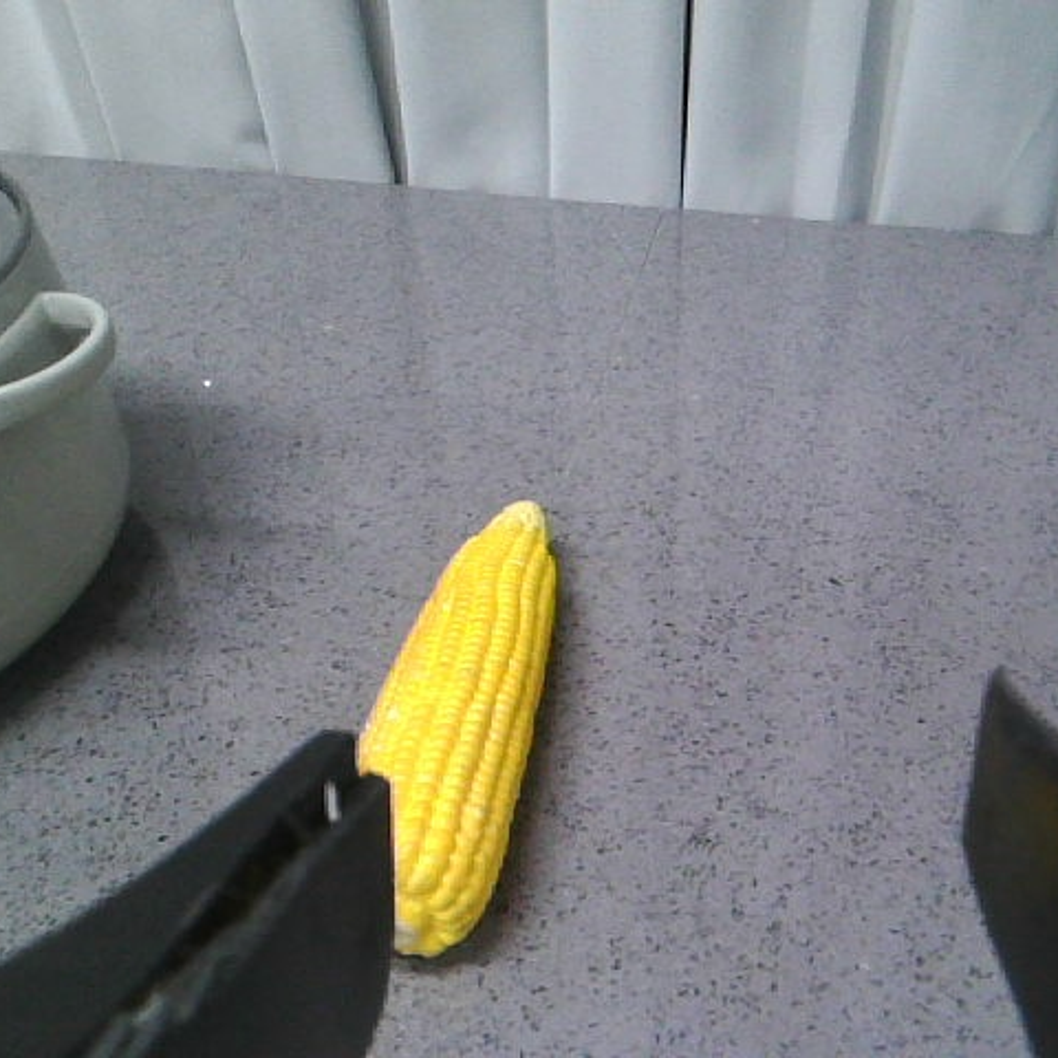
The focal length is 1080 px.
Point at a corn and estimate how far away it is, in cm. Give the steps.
Pixel: (446, 732)
Endpoints: (376, 707), (529, 742)
Apparent span = √((529 - 376)² + (742 - 707)²) = 157 px
Actual span ≈ 4.7 cm
Distance from the camera = focal length · actual span / apparent span = 1080 · 4.7 / 157 = 32.3 cm
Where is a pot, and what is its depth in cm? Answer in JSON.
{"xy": [38, 439], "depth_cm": 35.5}
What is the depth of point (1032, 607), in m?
0.43
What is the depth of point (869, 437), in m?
0.52
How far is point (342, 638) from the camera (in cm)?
40.8
